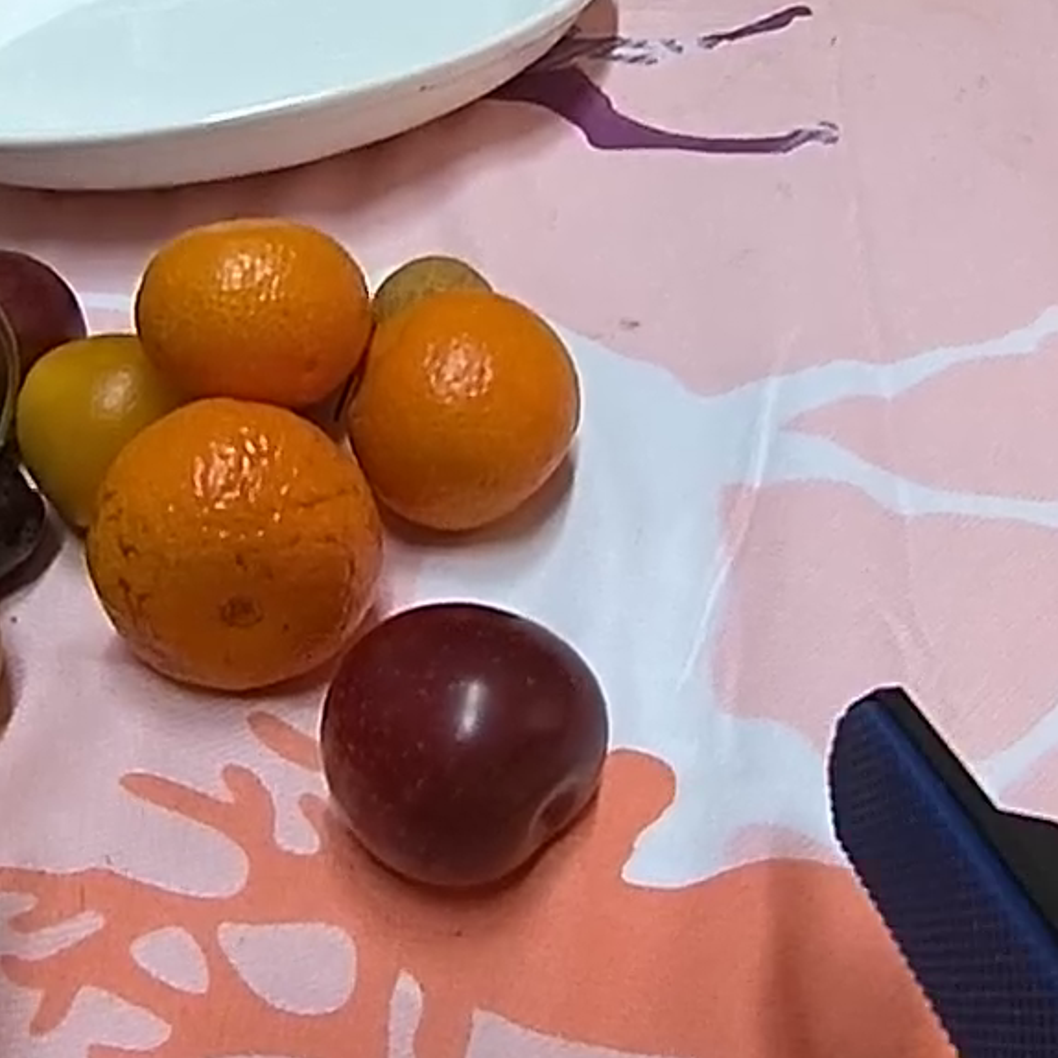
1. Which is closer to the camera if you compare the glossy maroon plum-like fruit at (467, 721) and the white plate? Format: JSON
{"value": "glossy maroon plum-like fruit"}
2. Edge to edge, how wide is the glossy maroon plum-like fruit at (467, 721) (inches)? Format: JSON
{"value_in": 1.5}
